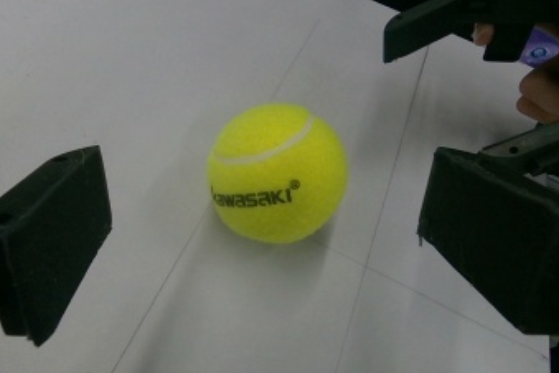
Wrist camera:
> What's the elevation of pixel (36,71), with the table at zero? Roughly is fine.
0 cm.
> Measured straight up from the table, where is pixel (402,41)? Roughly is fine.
6 cm.
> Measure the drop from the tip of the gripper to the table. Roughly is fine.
9 cm.
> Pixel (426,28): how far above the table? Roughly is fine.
7 cm.
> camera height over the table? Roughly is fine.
18 cm.
